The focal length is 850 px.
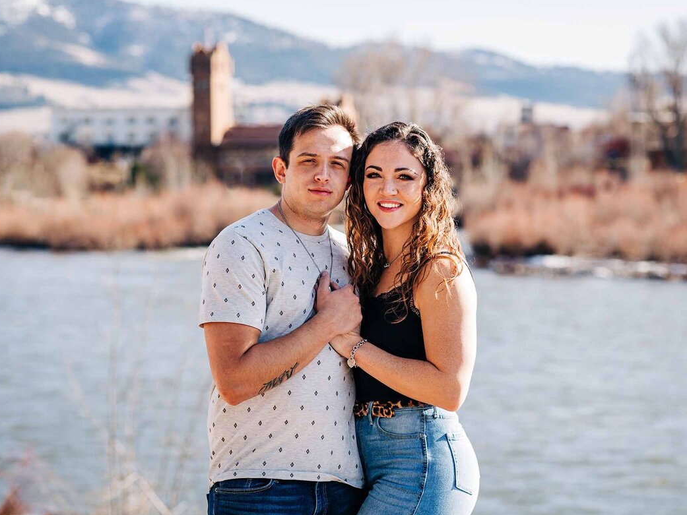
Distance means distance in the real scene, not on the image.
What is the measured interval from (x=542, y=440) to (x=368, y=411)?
8.71 metres

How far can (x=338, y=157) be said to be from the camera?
241cm

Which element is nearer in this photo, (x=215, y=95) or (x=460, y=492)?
(x=460, y=492)

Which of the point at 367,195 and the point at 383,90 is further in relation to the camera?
the point at 383,90

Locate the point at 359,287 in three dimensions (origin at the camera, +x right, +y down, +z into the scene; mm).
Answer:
(46, 86, 2472)

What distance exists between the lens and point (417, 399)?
229cm

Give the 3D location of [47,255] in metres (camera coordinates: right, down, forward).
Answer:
(-9.83, -0.07, 28.33)

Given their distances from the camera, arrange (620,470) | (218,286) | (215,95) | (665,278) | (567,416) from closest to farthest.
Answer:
(218,286), (620,470), (567,416), (665,278), (215,95)

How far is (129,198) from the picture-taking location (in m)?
34.7

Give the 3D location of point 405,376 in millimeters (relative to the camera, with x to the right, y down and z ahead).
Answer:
(167, 319, 2283)

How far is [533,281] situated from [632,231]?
15.4 ft

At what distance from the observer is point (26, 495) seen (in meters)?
7.15

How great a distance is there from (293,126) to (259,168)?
46.2m

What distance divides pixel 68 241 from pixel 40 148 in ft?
85.3

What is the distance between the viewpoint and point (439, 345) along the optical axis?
2300 mm

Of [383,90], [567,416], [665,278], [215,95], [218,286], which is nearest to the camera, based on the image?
[218,286]

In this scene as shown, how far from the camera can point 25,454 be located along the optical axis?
7.76m

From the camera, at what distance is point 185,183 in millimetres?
37497

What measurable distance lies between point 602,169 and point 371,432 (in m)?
40.1

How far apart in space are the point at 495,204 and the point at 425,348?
91.2 feet

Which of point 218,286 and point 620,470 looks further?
point 620,470

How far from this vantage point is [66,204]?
1276 inches

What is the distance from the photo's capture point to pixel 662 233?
2507 cm
